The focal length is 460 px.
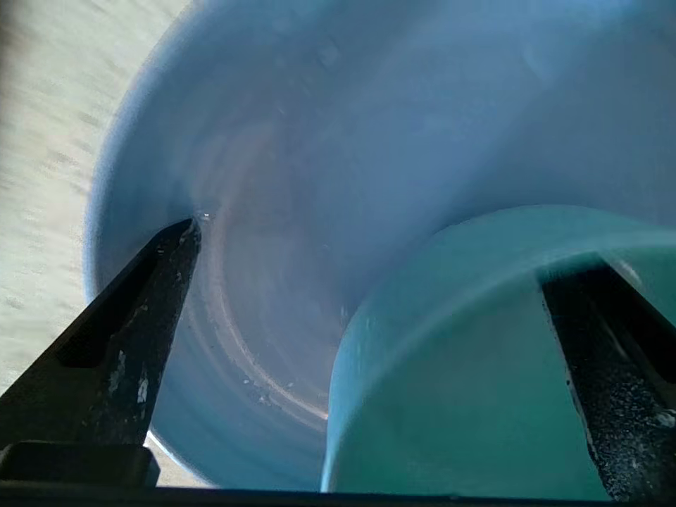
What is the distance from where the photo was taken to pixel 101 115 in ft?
0.388

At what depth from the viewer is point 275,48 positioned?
11.3cm

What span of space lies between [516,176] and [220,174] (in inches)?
3.27

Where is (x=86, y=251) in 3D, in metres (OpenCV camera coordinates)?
(-0.076, 0.000, 0.134)

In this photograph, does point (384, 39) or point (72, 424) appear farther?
point (384, 39)

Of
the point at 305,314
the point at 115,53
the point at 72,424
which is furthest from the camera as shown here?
the point at 305,314

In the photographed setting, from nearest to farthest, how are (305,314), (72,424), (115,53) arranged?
(72,424), (115,53), (305,314)

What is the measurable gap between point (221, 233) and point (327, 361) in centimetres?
5.7

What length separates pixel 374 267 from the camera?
0.141m

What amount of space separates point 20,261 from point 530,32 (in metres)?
0.155

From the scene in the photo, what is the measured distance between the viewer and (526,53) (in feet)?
0.380

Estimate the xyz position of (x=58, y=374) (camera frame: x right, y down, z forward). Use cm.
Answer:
(-4.6, 2.0, 7.3)

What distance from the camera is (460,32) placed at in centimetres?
11.2

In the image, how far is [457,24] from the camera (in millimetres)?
111

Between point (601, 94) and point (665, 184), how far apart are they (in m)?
0.036

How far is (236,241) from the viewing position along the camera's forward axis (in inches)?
5.38

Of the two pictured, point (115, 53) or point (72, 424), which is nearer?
point (72, 424)

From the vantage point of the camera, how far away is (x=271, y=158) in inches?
4.96

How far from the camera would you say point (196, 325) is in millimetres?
146

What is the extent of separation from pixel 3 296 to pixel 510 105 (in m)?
0.161

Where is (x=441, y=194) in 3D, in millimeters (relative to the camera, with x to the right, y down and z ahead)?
(29, -17, 132)

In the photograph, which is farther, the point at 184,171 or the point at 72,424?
the point at 184,171

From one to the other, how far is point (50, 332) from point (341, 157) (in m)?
0.113
